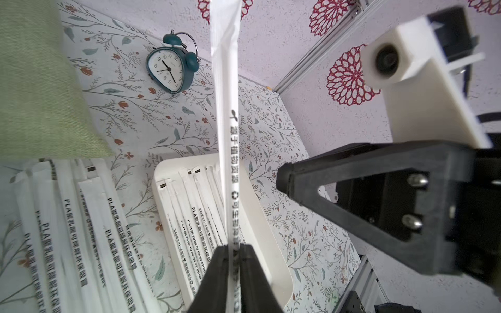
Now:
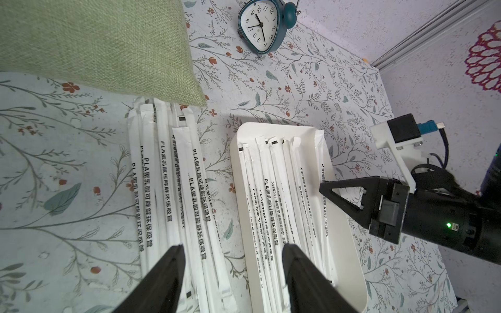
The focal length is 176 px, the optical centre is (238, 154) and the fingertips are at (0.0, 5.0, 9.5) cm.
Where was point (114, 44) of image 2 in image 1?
out of view
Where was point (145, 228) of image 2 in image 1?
[51, 306]
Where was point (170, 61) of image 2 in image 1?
[61, 122]
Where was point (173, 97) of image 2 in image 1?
[71, 155]
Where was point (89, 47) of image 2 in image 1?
out of view
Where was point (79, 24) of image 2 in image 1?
out of view
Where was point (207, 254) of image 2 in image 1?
[136, 304]
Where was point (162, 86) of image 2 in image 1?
[54, 147]
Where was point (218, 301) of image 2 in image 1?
out of view
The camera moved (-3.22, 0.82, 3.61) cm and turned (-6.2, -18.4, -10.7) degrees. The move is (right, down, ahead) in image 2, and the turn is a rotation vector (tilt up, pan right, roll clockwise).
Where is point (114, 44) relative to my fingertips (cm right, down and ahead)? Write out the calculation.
Same point in image 1: out of view, so can't triangulate
Depth ~ 14.0 cm
Right of the camera ~ -9.9 cm
Down from the camera ~ -8.3 cm
From the fingertips = (right, down, depth) - fingertips = (-9.9, -8.3, 14.0) - (0.0, 5.0, 9.5) = (-9.9, -13.3, 4.5) cm
If I closed now, would that point be between the fingertips? no
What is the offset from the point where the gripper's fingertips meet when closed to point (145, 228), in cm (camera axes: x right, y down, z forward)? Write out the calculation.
Same point in image 1: (51, 306)
Lens distortion: small
Corrected for the turn = (51, 306) rotated by (6.2, 18.4, 10.7) degrees = (135, 225)
Disparity in x = 135 - 145 = -10 px
Pixels from centre = 135 - 238 = -103 px
Depth = (focal length * move right - pixels from centre * move ahead) / disparity = (176 * (-3.22) - (-103) * 3.61) / (-10) = (-566.72 - (-371.83)) / (-10) = -194.89 / (-10) = 19.5 cm
Right of the camera ~ -10.3 cm
Down from the camera ~ 7.7 cm
From the fingertips = (right, down, depth) - fingertips = (-10.3, 7.7, 19.5) - (0.0, 5.0, 9.5) = (-10.3, 2.7, 10.0) cm
If I closed now, would that point be between the fingertips? no
